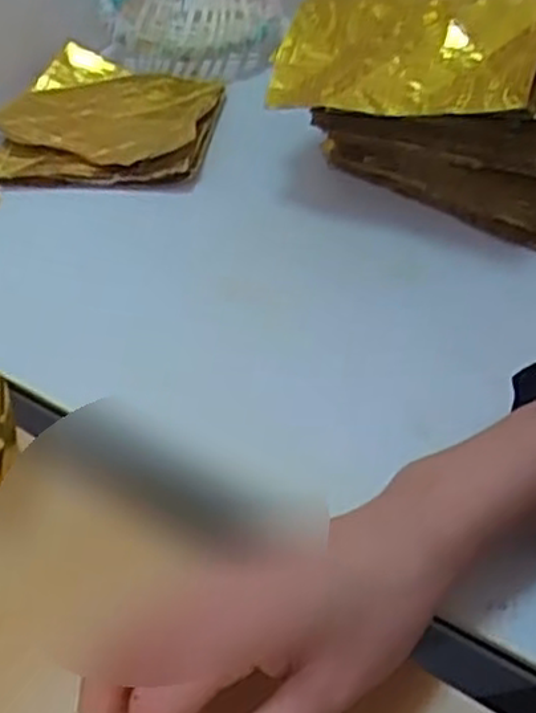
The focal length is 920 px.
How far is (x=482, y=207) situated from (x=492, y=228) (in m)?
0.014

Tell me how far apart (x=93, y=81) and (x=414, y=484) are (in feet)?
1.380

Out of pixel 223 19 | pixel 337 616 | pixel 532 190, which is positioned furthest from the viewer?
pixel 223 19

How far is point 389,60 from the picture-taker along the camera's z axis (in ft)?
1.541

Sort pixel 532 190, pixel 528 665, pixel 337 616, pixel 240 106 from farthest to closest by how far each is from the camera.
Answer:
pixel 240 106
pixel 532 190
pixel 528 665
pixel 337 616

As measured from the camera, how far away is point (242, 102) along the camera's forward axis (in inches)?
24.10

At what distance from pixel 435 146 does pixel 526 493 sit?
0.238 metres

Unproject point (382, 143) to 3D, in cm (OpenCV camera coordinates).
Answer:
(6.5, -12.1, 52.0)

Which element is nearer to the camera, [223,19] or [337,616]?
[337,616]

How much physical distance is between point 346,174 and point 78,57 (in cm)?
21.5

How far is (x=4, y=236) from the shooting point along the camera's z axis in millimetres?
549

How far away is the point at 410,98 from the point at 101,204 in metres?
0.204

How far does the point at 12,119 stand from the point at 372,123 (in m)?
0.251

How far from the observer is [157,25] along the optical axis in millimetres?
690

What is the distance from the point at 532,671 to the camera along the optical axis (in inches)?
13.30

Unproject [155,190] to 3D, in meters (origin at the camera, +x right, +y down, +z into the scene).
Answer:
(-0.068, -0.101, 0.557)

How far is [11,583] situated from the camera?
0.385 metres

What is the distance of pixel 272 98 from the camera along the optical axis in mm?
495

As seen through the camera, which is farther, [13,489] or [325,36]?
[325,36]

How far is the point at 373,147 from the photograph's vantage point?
0.526 meters

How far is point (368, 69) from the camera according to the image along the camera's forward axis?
18.59 inches

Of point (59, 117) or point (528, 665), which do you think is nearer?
point (528, 665)

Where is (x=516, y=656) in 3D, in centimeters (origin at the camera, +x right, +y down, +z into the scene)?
(9.3, 11.3, 34.1)
